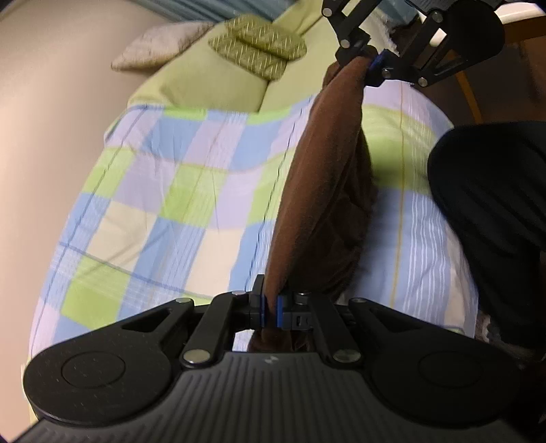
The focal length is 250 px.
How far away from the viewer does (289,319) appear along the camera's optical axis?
0.10m

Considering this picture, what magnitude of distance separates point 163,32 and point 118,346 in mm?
1359

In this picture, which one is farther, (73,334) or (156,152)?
(156,152)

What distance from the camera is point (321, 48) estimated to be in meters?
0.76

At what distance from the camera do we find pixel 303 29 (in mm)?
998

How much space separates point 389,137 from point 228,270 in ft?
1.37

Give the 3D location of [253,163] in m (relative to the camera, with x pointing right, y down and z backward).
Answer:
(-0.055, -0.157, -0.657)

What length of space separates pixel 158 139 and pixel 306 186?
71.5 centimetres

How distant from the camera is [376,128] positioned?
340mm

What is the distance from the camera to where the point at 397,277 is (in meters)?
0.25

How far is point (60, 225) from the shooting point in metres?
0.67

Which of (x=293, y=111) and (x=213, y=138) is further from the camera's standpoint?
(x=213, y=138)

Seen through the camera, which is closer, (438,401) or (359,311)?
(438,401)

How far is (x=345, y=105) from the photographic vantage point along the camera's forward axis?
0.13 meters

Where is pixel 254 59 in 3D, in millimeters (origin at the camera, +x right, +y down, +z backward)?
(-81, -695, -919)

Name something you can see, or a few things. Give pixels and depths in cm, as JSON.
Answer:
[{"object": "brown garment", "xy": [317, 190], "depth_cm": 12.3}, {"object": "pale grey pillow", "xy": [157, 47], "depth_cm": 86.3}, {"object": "green patterned cushion", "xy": [259, 44], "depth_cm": 87.0}]

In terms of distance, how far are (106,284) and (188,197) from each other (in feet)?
1.07

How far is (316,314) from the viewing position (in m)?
0.08
